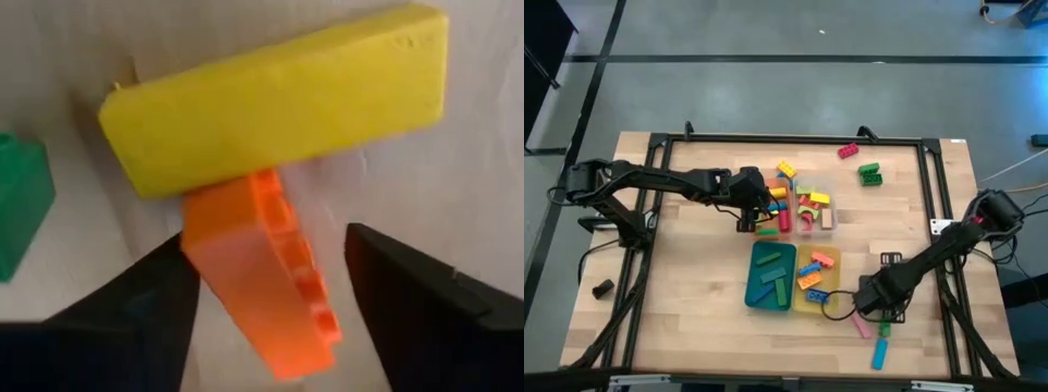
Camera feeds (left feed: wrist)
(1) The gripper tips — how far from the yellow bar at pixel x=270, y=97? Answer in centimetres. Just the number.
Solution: 4.5
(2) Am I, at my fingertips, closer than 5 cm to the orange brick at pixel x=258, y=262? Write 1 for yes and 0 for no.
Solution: 1
